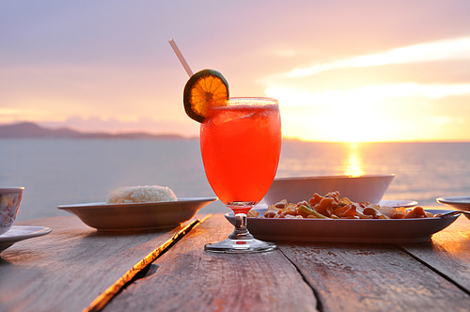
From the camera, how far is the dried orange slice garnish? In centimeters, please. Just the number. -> 61.0
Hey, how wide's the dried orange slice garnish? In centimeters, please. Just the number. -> 5.8
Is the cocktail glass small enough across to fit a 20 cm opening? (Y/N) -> Y
